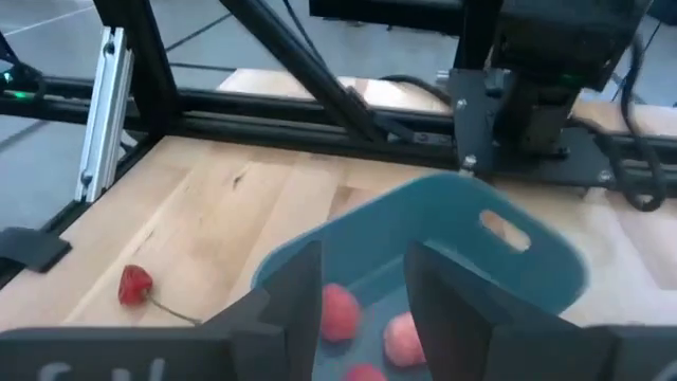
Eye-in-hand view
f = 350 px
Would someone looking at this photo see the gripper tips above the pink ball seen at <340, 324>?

Yes

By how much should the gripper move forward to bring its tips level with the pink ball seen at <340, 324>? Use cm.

5.7 centimeters

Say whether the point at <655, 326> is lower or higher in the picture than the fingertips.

Lower

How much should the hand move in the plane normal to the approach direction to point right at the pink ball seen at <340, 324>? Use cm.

0.9 centimeters left, 8.0 centimeters down

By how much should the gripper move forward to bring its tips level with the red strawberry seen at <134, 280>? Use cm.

8.9 centimeters

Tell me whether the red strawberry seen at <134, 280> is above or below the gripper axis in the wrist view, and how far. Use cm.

7.4 centimeters down

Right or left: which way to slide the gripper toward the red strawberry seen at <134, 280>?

Left

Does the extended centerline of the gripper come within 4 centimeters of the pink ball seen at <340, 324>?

No

